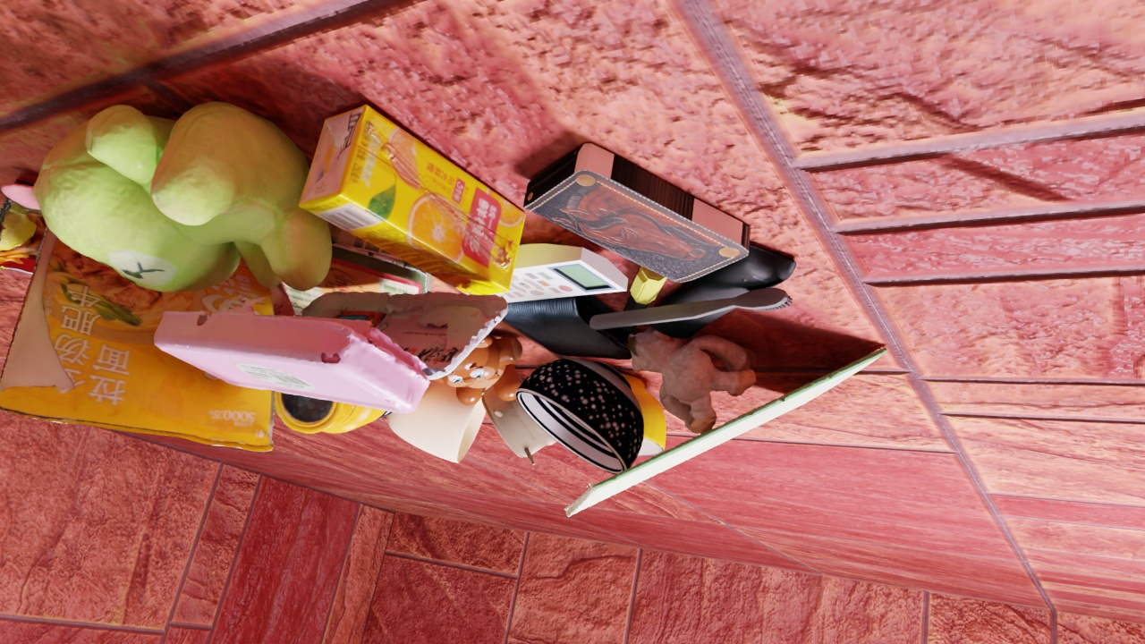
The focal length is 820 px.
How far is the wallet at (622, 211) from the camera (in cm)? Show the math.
Endpoints: (545, 168), (734, 263)
Actual size ≈ 12.6 cm
Apparent size = √((734 - 545)² + (263 - 168)²) = 212 px
Depth = focal length × actual size / apparent size = 820 × 12.6 / 212 = 48.7 cm
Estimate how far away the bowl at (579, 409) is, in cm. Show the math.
Endpoints: (532, 372), (639, 452)
Actual size ≈ 11.9 cm
Apparent size = √((639 - 532)² + (452 - 372)²) = 134 px
Depth = focal length × actual size / apparent size = 820 × 11.9 / 134 = 72.8 cm
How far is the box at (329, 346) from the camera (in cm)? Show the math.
Endpoints: (153, 335), (487, 335)
Actual size ≈ 20.7 cm
Apparent size = 487 - 153 = 334 px
Depth = focal length × actual size / apparent size = 820 × 20.7 / 334 = 50.8 cm
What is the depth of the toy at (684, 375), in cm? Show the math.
Endpoints: (630, 338), (716, 421)
Actual size ≈ 9.8 cm
Apparent size = √((716 - 630)² + (421 - 338)²) = 120 px
Depth = focal length × actual size / apparent size = 820 × 9.8 / 120 = 67.0 cm
